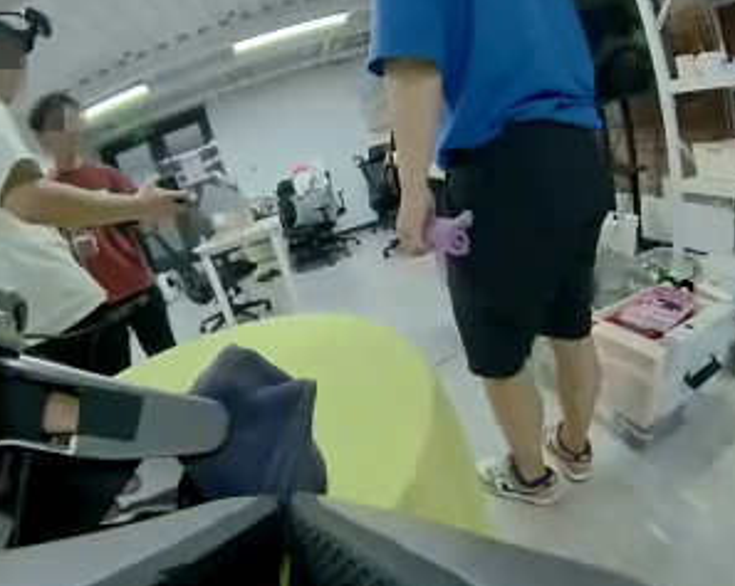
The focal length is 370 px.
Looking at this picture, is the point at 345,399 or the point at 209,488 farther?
the point at 345,399

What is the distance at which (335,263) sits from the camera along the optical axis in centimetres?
445.0

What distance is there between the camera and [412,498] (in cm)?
24.5

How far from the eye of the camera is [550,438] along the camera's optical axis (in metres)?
1.15

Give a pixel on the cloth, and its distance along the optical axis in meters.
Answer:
(258, 419), 0.177 meters

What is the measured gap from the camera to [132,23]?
267.3cm

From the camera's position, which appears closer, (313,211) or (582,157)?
(582,157)

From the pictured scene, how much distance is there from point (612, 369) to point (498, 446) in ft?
1.54

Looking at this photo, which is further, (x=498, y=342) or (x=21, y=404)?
(x=498, y=342)

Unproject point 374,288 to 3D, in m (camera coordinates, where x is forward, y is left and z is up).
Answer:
(3.288, -0.068, 0.043)

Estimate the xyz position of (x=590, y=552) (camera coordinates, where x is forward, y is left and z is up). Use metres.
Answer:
(0.799, -0.604, -0.641)

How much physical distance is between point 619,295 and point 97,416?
1.53 m

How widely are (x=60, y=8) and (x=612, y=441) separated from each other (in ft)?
13.86

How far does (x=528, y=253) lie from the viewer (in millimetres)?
691

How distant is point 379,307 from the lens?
282.4 cm

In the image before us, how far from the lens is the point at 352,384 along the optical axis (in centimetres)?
40.2

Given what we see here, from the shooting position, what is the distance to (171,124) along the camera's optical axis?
15.219ft

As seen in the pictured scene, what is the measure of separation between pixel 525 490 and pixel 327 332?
86.6cm
